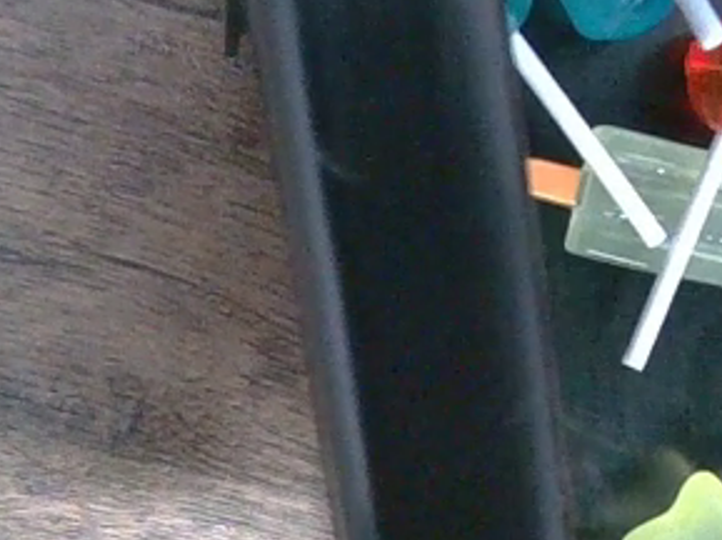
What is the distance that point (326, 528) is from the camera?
12.1 centimetres

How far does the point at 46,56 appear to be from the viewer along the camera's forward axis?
113mm

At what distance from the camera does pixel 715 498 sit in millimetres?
124

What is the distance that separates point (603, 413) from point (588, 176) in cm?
3.0

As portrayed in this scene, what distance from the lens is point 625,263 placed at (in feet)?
0.401

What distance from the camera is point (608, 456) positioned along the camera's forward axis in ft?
0.407

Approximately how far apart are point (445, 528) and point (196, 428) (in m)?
0.067

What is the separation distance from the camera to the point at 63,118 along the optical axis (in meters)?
0.113

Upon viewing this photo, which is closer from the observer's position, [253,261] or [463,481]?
[463,481]

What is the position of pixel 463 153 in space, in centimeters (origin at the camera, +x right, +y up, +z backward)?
(0.6, 0.6, -5.5)

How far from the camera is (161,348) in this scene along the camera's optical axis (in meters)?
0.117

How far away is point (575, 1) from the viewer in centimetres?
11.7

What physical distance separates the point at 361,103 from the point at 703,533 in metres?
0.094

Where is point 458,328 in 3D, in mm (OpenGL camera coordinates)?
(6, -3, -55)

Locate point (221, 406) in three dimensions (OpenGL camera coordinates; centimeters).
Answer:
(-1.7, -1.7, -11.8)

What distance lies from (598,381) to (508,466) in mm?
70

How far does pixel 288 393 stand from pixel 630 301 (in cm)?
4.5

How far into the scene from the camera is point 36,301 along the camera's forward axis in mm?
115

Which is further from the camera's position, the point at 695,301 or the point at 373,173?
the point at 695,301

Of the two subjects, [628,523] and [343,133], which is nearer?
[343,133]
